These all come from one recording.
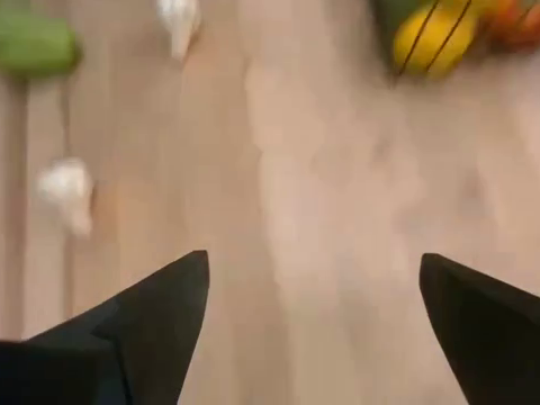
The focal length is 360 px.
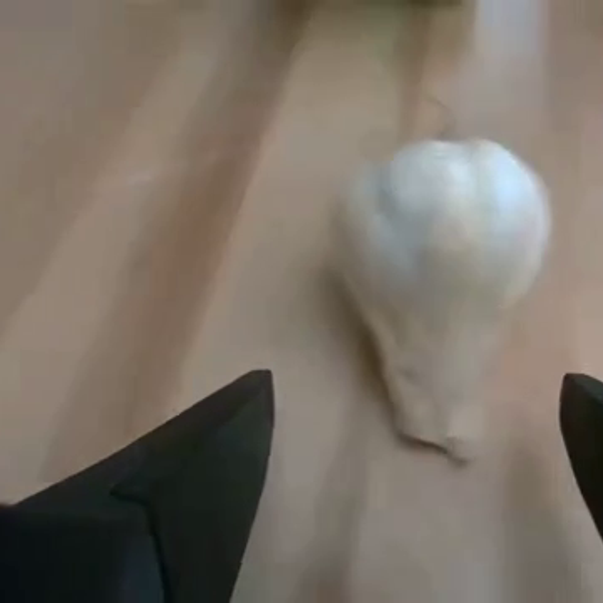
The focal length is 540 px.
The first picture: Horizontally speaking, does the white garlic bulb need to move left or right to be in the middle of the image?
right
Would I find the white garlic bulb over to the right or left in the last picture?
right
